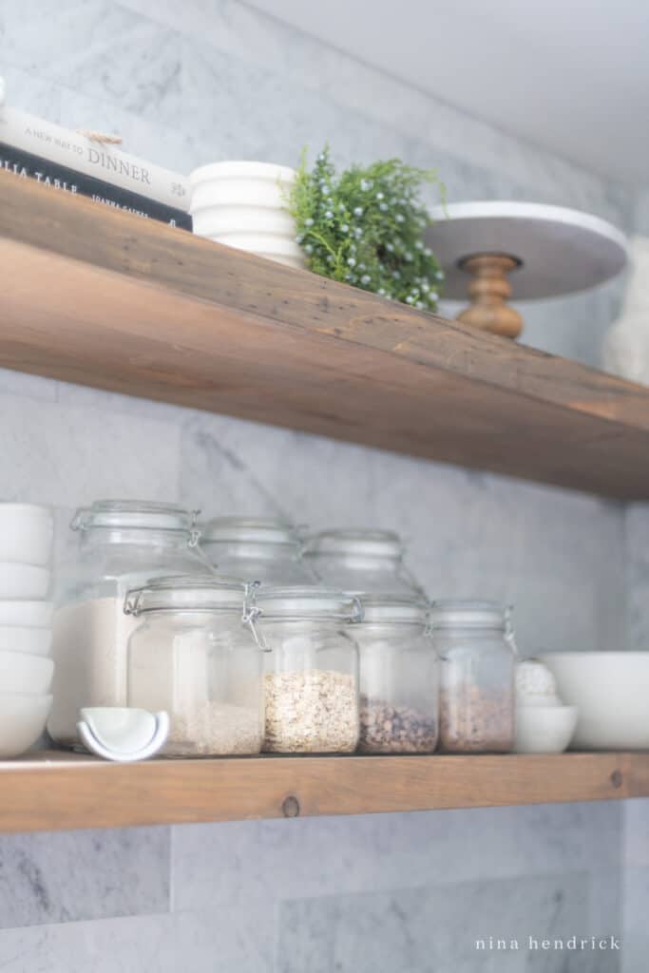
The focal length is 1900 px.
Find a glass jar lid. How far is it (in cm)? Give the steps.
Pixel: (134, 516)
Endpoints: (74, 516), (196, 517)
Span in pixels = sqrt((196 - 74)**2 + (517 - 516)**2) = 122 px
Physical span ~ 12.0 cm
Distance = focal length * physical span / span in pixels = 1900 * 12.0 / 122 = 186.9 cm
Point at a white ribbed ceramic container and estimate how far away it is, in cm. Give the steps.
Pixel: (246, 208)
Endpoints: (195, 169), (303, 260)
Span in pixels = sqrt((303 - 195)**2 + (260 - 169)**2) = 141 px
Physical span ~ 14.2 cm
Distance = focal length * physical span / span in pixels = 1900 * 14.2 / 141 = 191.3 cm
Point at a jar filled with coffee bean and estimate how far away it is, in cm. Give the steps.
Pixel: (397, 677)
Endpoints: (393, 595), (401, 753)
Span in pixels = sqrt((401 - 393)**2 + (753 - 595)**2) = 158 px
Physical span ~ 15.9 cm
Distance = focal length * physical span / span in pixels = 1900 * 15.9 / 158 = 191.2 cm
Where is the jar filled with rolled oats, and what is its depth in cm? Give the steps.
Pixel: (309, 667)
Endpoints: (298, 588), (316, 752)
Span in pixels = sqrt((316 - 298)**2 + (752 - 588)**2) = 165 px
Physical span ~ 15.8 cm
Distance = focal length * physical span / span in pixels = 1900 * 15.8 / 165 = 181.9 cm
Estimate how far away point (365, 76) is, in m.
2.398
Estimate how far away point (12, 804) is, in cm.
152.8
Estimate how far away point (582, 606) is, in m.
2.616
